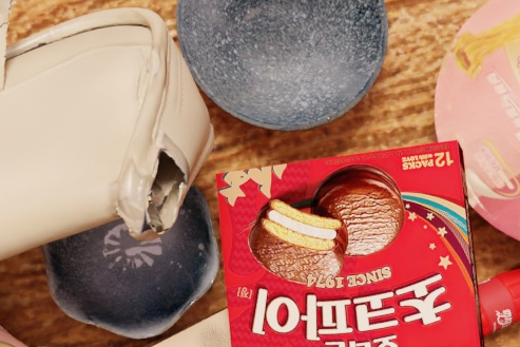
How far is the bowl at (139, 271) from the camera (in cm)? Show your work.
Opposite edges: (55, 302), (216, 238)
Real size ≈ 11.2 cm
Apparent size = √((216 − 55)² + (302 − 238)²) = 173 px
Focal length ≈ 970 px
Depth = focal length × real size ÷ apparent size = 970 × 11.2 ÷ 173 = 62.8 cm
